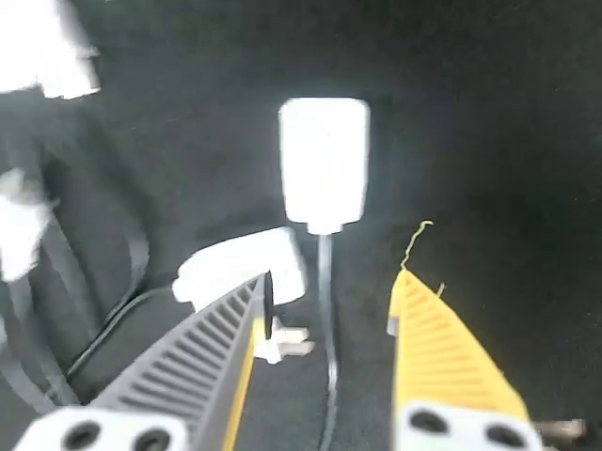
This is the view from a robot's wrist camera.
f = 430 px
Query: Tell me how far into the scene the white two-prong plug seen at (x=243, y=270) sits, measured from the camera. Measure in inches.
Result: 7.7 in
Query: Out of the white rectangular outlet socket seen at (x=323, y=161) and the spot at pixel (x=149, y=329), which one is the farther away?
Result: the spot at pixel (x=149, y=329)
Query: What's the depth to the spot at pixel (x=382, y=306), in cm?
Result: 21.2 cm
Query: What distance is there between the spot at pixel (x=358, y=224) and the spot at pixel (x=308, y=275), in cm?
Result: 3.6 cm
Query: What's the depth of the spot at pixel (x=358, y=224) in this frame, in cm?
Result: 20.3 cm
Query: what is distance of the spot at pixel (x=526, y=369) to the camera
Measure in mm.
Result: 211 mm
